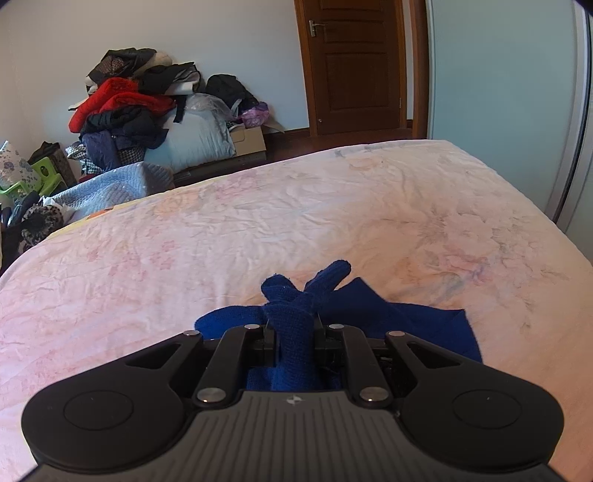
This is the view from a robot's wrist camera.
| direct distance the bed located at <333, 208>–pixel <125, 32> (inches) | 88.7 |
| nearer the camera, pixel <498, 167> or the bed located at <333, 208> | bed located at <333, 208> |
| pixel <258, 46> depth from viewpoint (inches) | 66.8 |
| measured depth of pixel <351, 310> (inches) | 10.0 |
